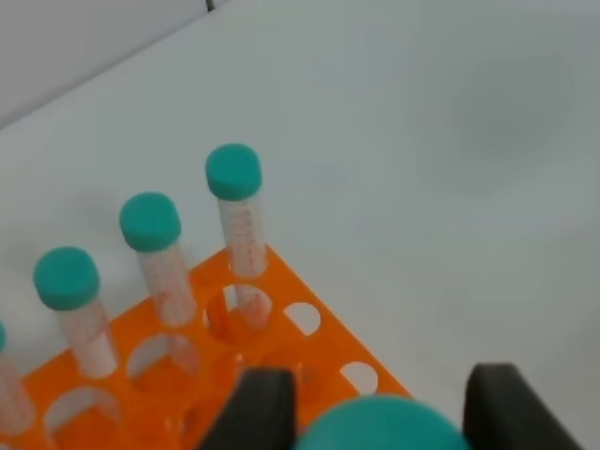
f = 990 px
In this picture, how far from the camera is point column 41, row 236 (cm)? 51.5
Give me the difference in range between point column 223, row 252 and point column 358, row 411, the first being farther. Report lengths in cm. 31.9
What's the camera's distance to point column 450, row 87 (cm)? 57.0
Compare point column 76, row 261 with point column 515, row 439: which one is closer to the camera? point column 515, row 439
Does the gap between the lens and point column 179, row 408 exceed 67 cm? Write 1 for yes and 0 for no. 0
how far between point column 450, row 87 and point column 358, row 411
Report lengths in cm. 47.8
